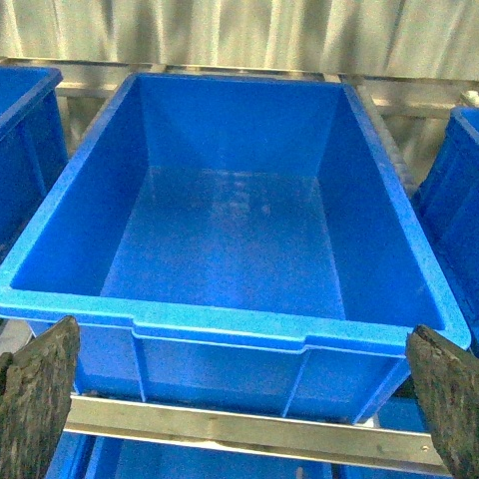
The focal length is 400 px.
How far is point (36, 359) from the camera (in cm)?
8.1
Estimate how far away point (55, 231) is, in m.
0.37
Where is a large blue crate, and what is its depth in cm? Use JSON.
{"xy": [229, 239], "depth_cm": 59.8}
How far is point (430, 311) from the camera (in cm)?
28.4
